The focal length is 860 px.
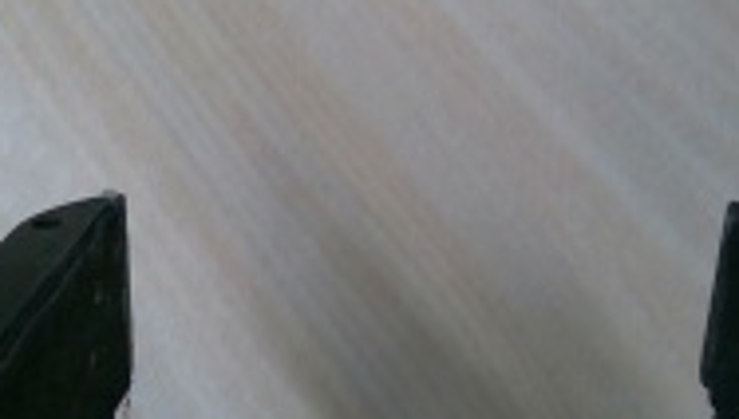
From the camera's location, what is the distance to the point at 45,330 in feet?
0.238

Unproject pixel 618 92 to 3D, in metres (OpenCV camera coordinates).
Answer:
(0.039, -0.019, 0.138)

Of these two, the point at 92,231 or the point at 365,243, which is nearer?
the point at 92,231

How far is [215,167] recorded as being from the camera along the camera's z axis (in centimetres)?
14.1

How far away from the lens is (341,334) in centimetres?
13.6

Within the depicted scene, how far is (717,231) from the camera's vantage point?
13.5 centimetres

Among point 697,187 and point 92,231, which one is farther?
point 697,187

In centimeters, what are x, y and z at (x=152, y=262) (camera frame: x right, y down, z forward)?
(-3.6, 0.9, 14.0)

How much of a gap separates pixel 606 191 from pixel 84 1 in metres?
0.093

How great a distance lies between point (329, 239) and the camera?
138 millimetres

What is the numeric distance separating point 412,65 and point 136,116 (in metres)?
0.047

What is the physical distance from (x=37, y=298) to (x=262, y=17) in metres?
0.081

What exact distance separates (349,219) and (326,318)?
16 millimetres

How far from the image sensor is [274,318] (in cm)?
13.7

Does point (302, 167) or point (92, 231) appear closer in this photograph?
point (92, 231)

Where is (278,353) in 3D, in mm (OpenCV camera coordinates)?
(-15, 23, 137)

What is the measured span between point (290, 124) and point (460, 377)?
0.049 metres

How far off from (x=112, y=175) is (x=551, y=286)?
2.90 inches

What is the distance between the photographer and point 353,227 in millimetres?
138

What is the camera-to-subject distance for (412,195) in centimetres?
13.8

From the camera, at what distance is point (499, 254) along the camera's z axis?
0.136 metres
